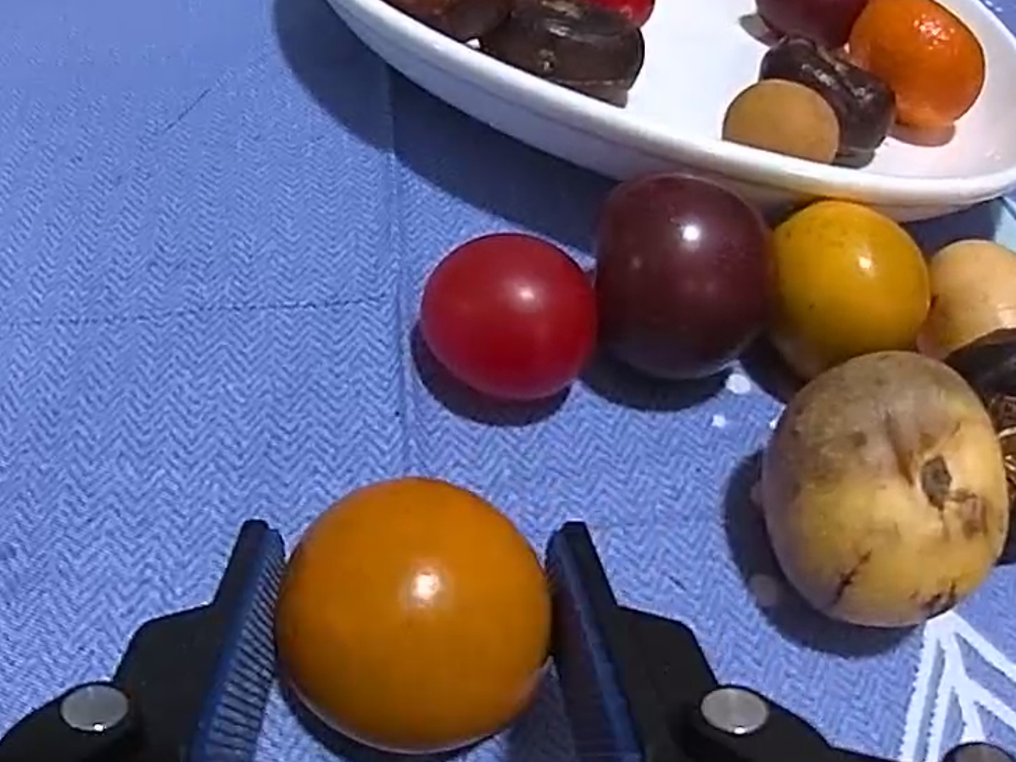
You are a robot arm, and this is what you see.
1. The round orange fruit at <412, 611>: how wide? A rough figure will do.
Edge to edge, the round orange fruit at <412, 611> spans 35 mm.
2. ok so the round orange fruit at <412, 611> and the white oval plate at <706, 50>, which one is further away from the camera in this shot
In terms of distance to the camera, between the round orange fruit at <412, 611> and the white oval plate at <706, 50> the larger belongs to the white oval plate.
3. Is the red tomato at <505, 316> small enough across to fit a 60 mm opening? (Y/N)
Y
4. What is the distance between the camera and the red tomato at <505, 316>? A rough figure will do.
The scene depth at the red tomato at <505, 316> is 145 mm.
5. What is the Euclidean distance between the red tomato at <505, 316> and the round orange fruit at <412, 611>? A rough figure will do.
The vector from the red tomato at <505, 316> to the round orange fruit at <412, 611> has a length of 61 mm.
